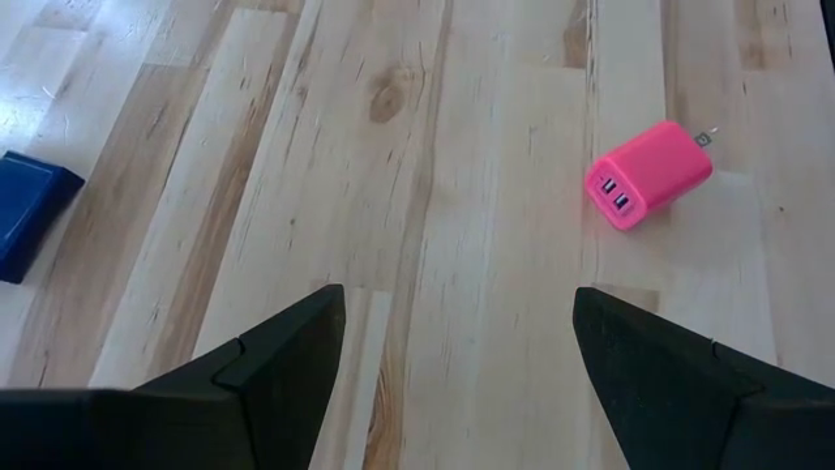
Q: Starting at the blue block located at <39, 187> in the picture, which direction, left or right, leads horizontally to the pink plug block located at <659, 165>?
A: right
Q: Counting pixel columns from the left edge, does the blue block located at <39, 187> sit in a higher-numbered column than the pink plug block located at <659, 165>?
A: no
